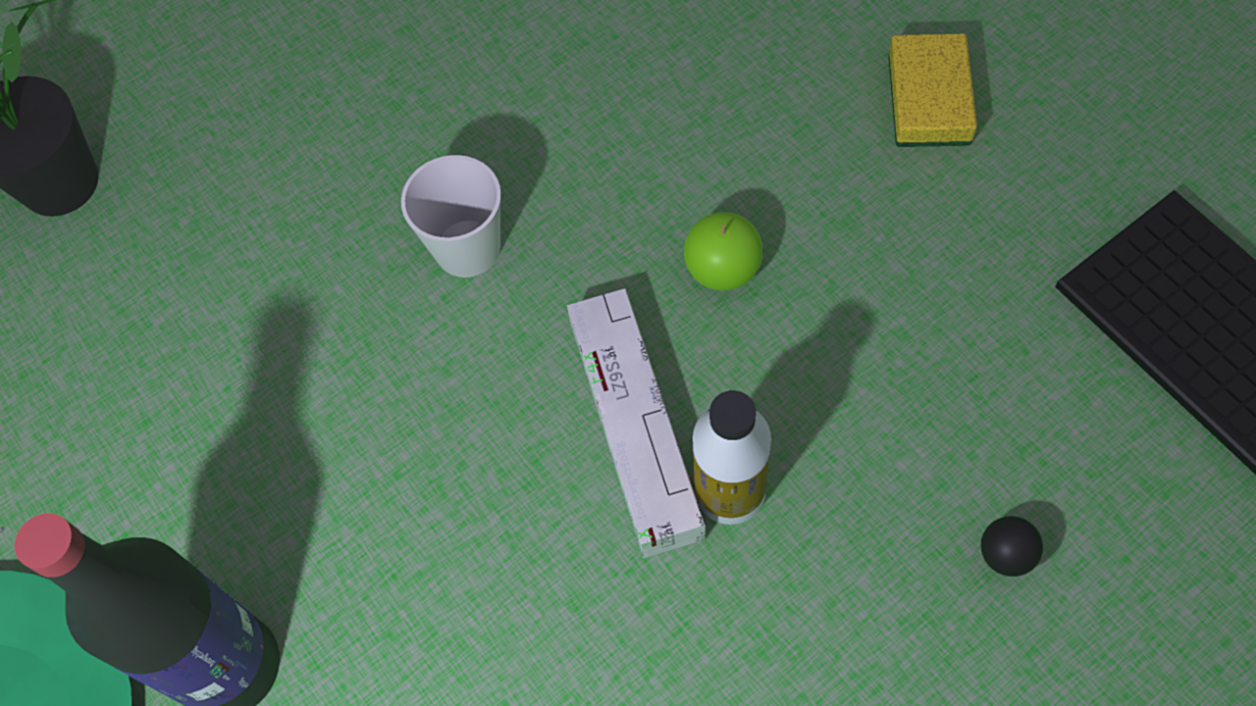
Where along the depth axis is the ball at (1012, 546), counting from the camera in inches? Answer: around 37.4 inches
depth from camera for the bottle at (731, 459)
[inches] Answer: around 35.6 inches
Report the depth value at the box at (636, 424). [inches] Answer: around 39.8 inches
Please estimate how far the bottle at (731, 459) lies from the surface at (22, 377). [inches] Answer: around 23.2 inches
